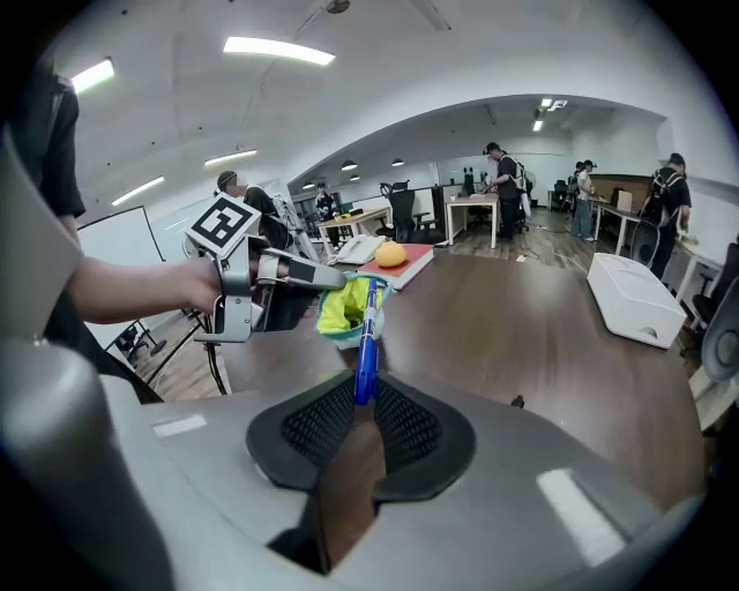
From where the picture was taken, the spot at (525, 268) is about 45 cm away.
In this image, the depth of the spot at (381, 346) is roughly 33 cm.
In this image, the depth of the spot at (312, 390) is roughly 8 cm.
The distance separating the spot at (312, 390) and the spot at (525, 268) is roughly 67 cm.
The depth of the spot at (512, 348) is 25 cm.
